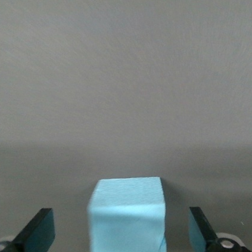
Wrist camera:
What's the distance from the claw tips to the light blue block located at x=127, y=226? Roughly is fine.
1 cm
